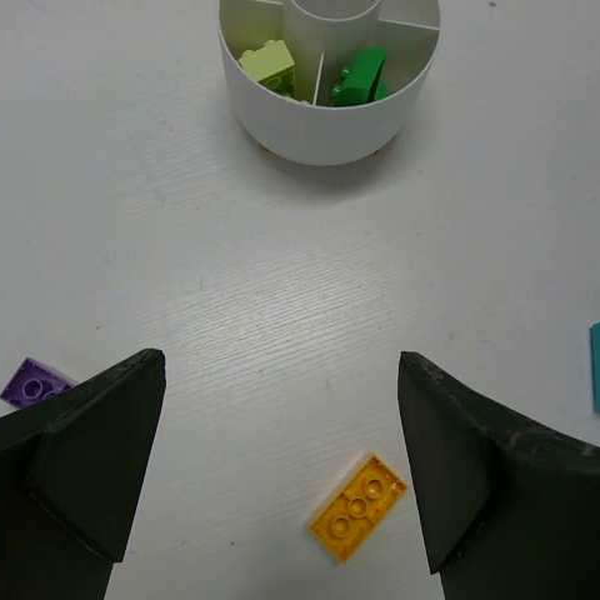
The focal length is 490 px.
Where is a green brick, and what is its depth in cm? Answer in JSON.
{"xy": [359, 76], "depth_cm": 29.6}
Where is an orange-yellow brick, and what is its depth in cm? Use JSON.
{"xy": [356, 506], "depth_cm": 31.9}
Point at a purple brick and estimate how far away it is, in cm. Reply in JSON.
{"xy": [34, 383], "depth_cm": 32.7}
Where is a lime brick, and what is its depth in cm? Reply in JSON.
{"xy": [265, 64], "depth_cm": 31.1}
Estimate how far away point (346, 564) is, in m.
0.326
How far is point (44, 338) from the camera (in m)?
0.354
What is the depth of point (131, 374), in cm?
12.3
